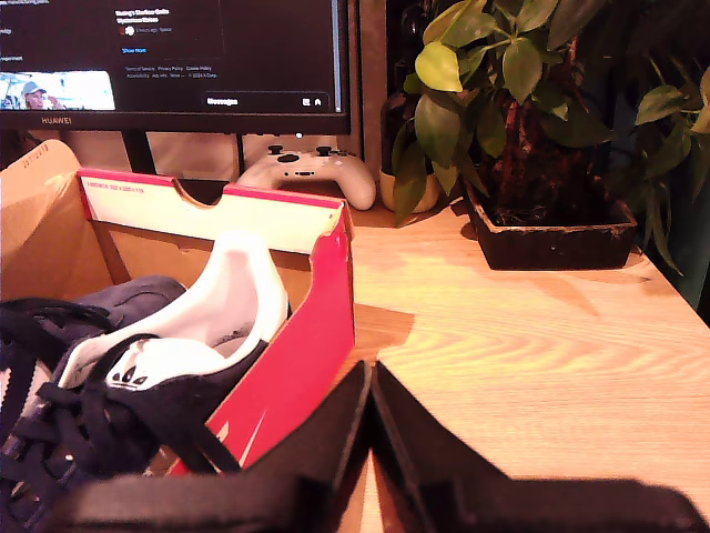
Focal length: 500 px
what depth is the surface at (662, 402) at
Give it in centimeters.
Around 31.0 centimeters
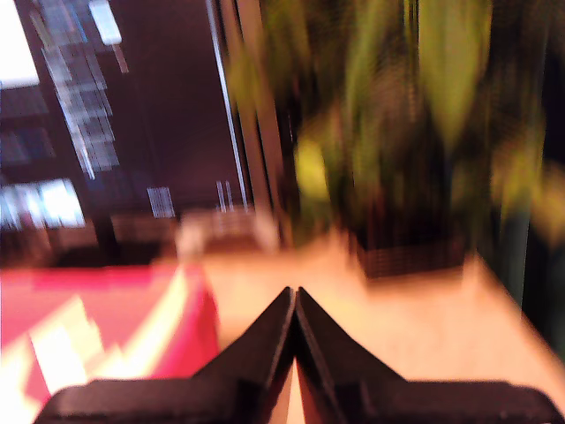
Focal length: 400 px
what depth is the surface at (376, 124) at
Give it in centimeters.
Around 41.1 centimeters
